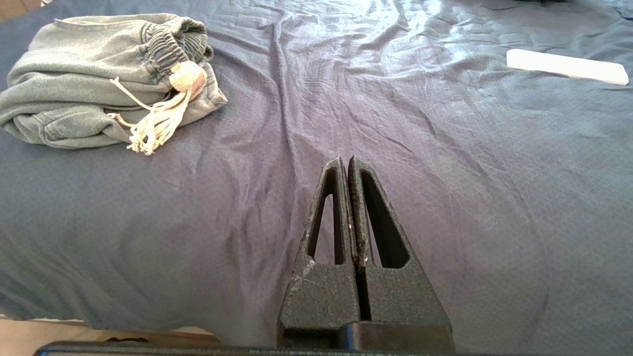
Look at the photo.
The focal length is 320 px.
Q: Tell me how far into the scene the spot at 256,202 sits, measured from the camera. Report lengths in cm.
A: About 37.3 centimeters.
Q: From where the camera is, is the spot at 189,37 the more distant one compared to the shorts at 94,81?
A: Yes.
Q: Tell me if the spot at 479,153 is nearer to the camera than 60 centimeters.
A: Yes.
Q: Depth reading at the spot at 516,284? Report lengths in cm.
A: About 31.6 centimeters.
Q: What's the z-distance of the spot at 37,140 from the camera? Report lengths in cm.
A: About 39.5 centimeters.
